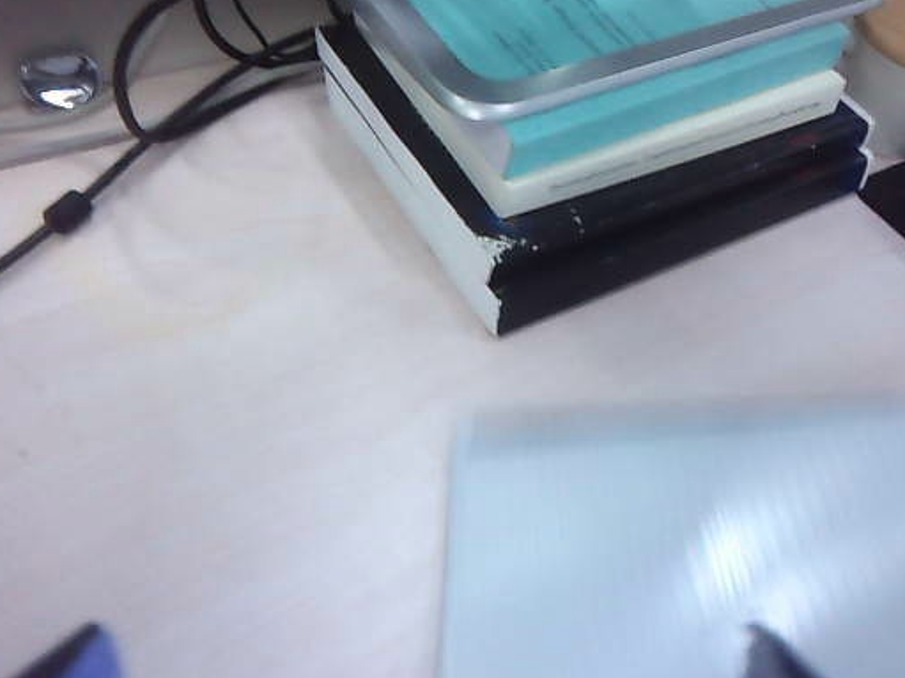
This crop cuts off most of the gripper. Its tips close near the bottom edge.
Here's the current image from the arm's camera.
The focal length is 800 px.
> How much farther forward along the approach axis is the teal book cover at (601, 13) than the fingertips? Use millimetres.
419
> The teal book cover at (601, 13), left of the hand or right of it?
right
